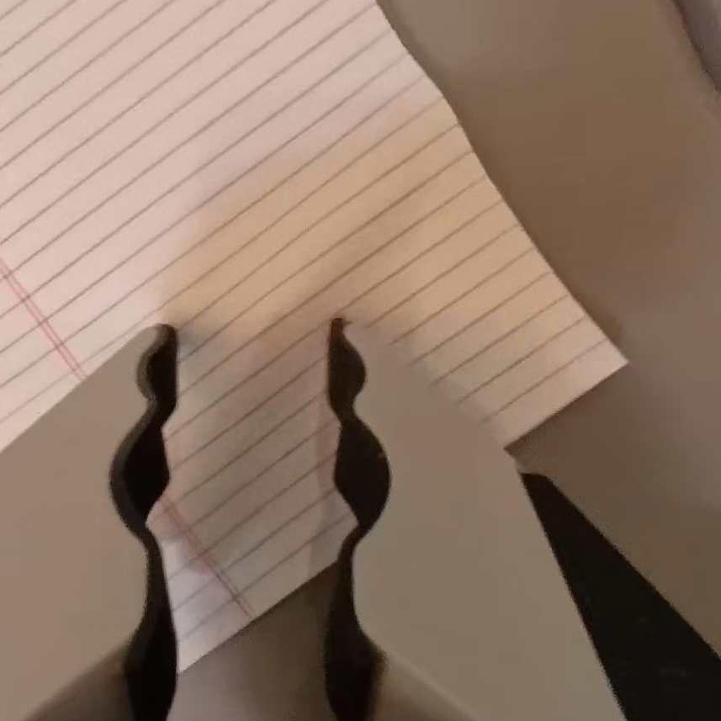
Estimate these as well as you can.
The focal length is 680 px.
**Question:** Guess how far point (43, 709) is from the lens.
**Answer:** Around 5.8 centimeters.

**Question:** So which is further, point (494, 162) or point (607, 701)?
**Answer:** Point (494, 162) sits farther back.

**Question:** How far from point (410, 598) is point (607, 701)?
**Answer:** Close to 2.1 centimeters.

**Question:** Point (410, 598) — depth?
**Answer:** I'd estimate 7.6 centimeters.

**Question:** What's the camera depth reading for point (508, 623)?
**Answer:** Estimated at 7.5 centimeters.

